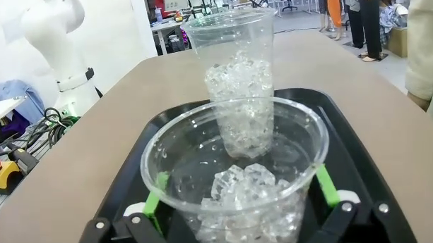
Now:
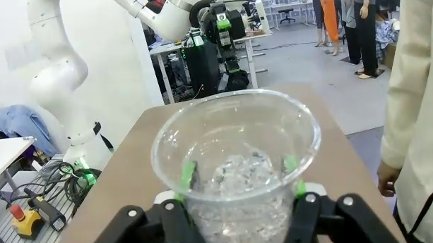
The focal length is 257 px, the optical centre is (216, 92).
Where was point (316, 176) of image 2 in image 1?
[344, 89]
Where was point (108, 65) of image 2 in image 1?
[107, 34]
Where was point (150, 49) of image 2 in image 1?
[152, 26]
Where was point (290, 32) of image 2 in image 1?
[292, 18]
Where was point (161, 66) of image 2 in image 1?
[161, 44]
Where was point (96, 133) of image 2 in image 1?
[88, 79]
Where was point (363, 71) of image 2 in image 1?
[367, 54]
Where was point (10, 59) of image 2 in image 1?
[8, 32]
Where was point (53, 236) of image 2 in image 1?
hidden
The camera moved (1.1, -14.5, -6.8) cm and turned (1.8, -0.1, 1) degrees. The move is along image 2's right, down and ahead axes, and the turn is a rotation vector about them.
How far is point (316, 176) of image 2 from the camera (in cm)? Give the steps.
Same point in image 1: (344, 89)
Lens distortion: too large to triangulate
Estimated depth ≈ 41.5 cm
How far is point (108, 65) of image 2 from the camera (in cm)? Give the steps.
Same point in image 1: (107, 34)
Lens distortion: too large to triangulate
Estimated depth ≈ 179.4 cm
